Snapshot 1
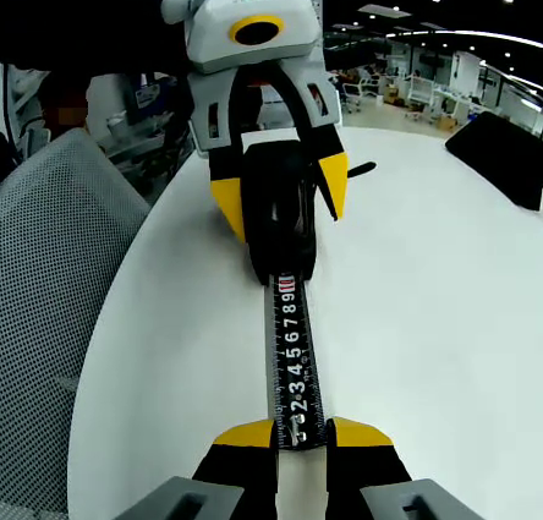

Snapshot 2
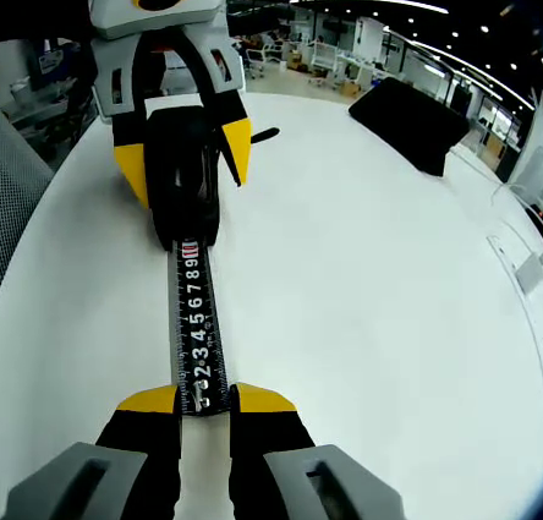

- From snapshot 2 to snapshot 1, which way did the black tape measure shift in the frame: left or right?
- right
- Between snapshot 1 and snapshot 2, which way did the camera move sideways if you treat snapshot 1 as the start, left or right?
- right
